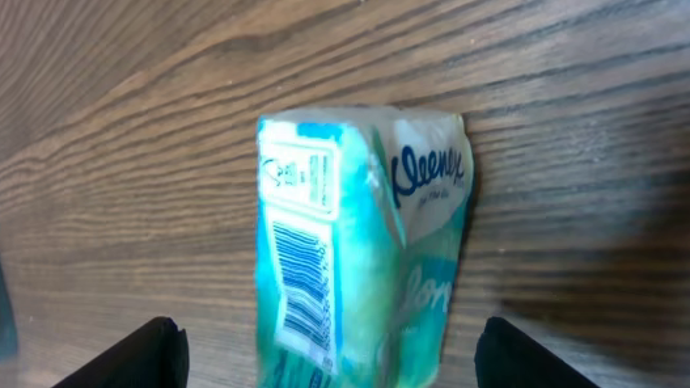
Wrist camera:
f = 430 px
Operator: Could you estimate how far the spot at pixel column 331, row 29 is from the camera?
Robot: The spot at pixel column 331, row 29 sits about 12.5 centimetres away.
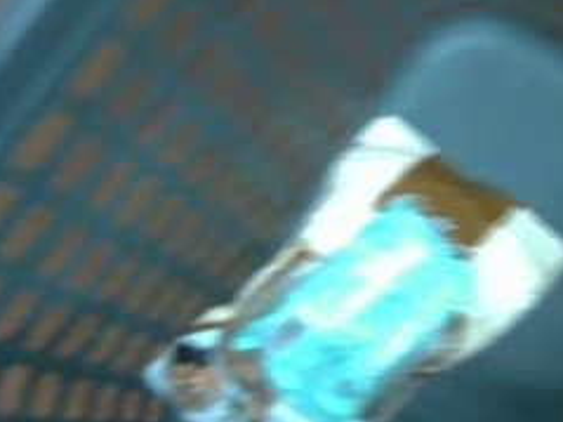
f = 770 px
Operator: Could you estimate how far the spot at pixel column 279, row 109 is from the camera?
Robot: The spot at pixel column 279, row 109 sits about 43.9 centimetres away.
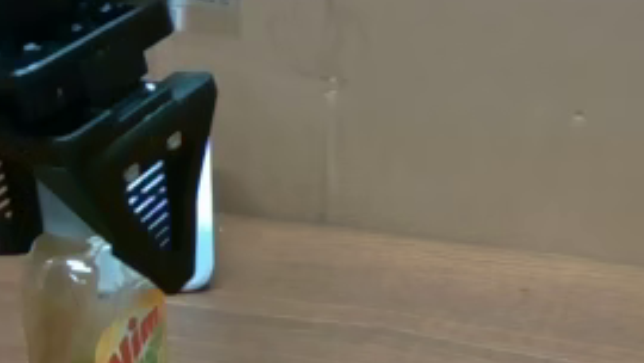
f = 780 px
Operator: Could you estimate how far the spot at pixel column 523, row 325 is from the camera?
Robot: The spot at pixel column 523, row 325 sits about 50.8 centimetres away.
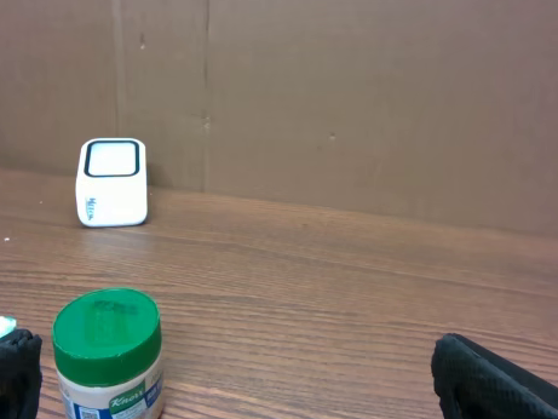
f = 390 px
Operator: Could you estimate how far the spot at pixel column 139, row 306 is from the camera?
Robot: The spot at pixel column 139, row 306 sits about 25.5 centimetres away.
